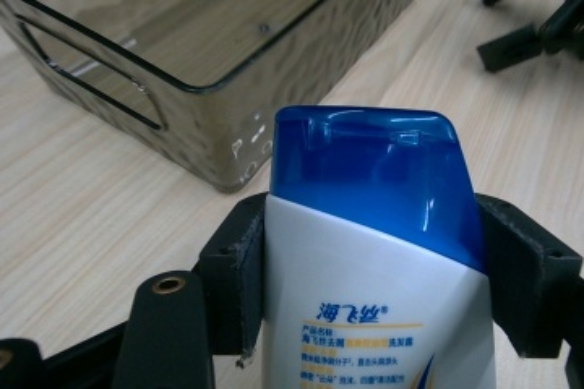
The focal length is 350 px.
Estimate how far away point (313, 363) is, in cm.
7.2
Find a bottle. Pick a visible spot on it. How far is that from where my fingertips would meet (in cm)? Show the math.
Where the fingertips would meet: at (372, 214), depth: about 11.2 cm
Bottle: at (377, 302), depth: about 7.1 cm
Forward = object depth - fingertip depth = 7.1 - 11.2 = -4.1 cm
Right of the fingertips: about -0.3 cm
Down from the fingertips: about 1.5 cm
Distance = sqrt(forward^2 + right^2 + down^2) = sqrt((-4.1)^2 + (-0.3)^2 + 1.5^2) = 4.4 cm
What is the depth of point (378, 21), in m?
0.26
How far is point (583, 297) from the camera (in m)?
0.07
